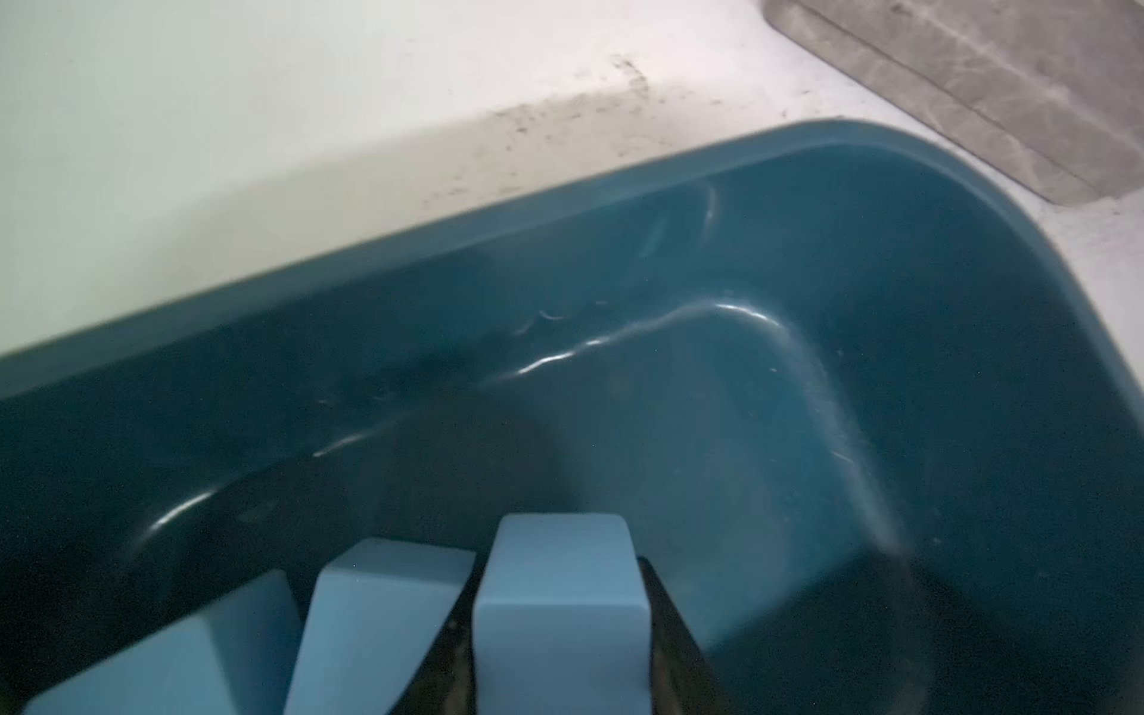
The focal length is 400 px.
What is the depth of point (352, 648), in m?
0.082
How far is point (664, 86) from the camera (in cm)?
15.8
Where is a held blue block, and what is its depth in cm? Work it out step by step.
Pixel: (560, 611)
Edges: (472, 614), (651, 614)
Size in pixels = 651 - 472 = 179 px
Real size ≈ 3.1 cm
Distance from the camera = focal length · real size / size in pixels = 400 · 3.1 / 179 = 6.9 cm
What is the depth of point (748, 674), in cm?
11.8
